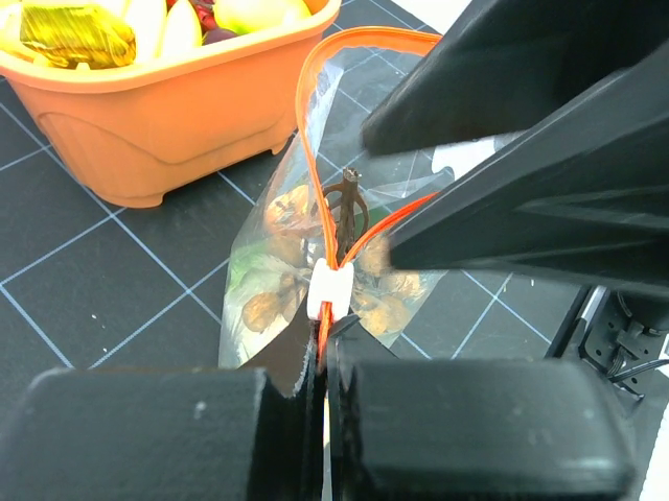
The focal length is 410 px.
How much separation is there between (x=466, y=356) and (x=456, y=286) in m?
0.07

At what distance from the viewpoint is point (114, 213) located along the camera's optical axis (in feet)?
1.26

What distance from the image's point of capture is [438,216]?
96mm

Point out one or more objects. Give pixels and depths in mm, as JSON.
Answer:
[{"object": "small white clip", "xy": [330, 288], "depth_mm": 109}]

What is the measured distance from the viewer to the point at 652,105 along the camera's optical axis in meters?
0.07

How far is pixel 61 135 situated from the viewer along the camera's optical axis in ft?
0.98

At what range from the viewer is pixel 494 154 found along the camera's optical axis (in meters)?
0.09

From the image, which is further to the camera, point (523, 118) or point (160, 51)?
point (160, 51)

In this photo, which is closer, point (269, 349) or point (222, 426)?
point (222, 426)

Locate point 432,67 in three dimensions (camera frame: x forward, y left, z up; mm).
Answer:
(125, -30, 57)

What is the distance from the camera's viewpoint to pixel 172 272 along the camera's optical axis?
1.206 feet

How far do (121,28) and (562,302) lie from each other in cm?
46.0

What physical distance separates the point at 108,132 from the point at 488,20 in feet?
0.88

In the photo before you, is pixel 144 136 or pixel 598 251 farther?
pixel 144 136

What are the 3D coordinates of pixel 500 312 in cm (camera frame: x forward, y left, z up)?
(41.7, -16.8, -6.1)

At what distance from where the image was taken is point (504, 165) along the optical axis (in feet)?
0.29

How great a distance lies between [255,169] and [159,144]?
136mm

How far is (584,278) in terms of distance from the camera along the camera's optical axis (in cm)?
10.5
